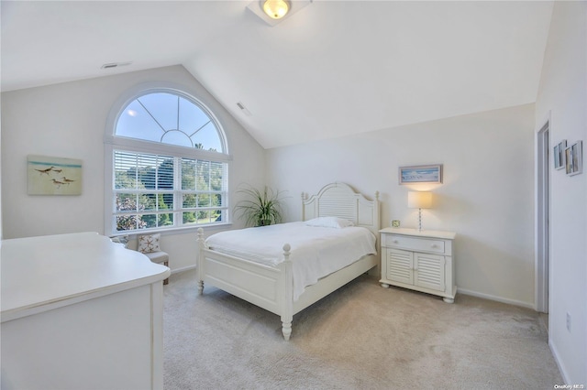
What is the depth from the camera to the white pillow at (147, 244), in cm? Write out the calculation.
Edge pixels: (137, 243), (160, 243)
Physical size across the line of sight ≈ 33.0 cm
Apparent size = 160 − 137 = 23 px
Focal length ≈ 250 px
Depth = focal length × physical size ÷ apparent size = 250 × 33.0 ÷ 23 = 358.7 cm
